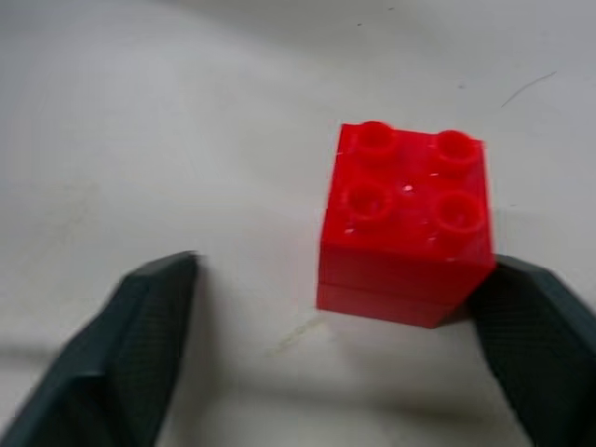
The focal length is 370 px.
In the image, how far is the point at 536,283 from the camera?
0.070m

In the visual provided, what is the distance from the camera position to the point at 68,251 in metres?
0.106

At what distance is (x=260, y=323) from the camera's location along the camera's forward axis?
0.097 metres

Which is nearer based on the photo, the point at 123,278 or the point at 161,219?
the point at 123,278

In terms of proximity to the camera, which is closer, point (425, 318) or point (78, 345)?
point (78, 345)

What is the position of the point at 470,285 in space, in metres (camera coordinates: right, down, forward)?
(0.038, 0.013, 0.079)

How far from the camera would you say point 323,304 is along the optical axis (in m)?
0.095

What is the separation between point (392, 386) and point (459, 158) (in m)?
0.057

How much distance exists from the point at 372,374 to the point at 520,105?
4.50 inches

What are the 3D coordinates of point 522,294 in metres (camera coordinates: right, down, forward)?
(0.045, 0.014, 0.072)

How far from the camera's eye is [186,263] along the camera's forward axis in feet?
0.275

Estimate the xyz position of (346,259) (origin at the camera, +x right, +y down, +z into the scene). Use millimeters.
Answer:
(11, 7, 77)

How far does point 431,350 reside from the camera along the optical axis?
3.67 inches

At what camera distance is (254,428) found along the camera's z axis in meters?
0.085

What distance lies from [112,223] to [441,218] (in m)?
0.092

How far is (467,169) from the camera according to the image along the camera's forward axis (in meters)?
0.080

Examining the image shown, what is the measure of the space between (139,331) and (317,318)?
47 mm

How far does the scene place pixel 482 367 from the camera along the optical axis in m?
0.090

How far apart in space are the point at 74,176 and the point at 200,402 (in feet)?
0.271

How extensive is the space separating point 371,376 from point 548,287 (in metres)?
0.045
